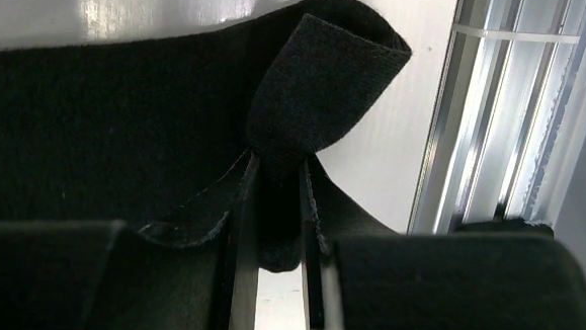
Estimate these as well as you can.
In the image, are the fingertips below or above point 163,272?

above

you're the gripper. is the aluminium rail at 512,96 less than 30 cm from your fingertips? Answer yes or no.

yes

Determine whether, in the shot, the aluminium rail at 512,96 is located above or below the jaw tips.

above

